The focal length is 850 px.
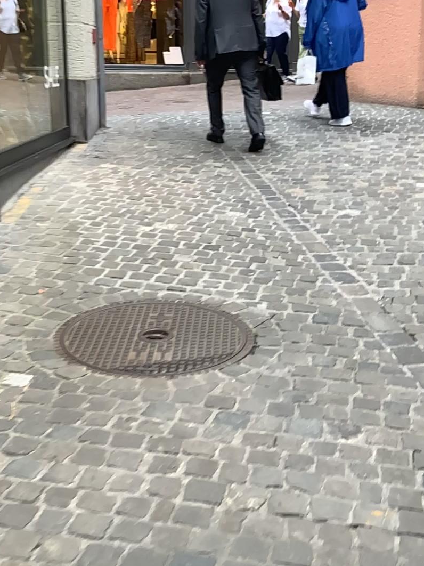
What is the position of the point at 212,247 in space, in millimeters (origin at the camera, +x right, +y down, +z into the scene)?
(5, -184, 4352)

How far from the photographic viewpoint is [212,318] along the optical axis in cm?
347

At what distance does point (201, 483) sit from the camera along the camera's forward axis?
233cm

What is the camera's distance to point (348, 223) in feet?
15.7

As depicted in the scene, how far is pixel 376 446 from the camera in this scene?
2539 mm

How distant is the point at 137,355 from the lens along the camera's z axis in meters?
3.13

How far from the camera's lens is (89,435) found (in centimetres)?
257

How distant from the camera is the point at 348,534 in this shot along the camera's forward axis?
2.13m

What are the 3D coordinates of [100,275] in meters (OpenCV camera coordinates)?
(-0.51, -0.04, 3.94)

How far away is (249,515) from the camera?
2.20 meters

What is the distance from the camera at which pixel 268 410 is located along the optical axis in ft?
9.01

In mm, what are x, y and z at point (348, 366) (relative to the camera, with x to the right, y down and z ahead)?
(493, 302, 3071)
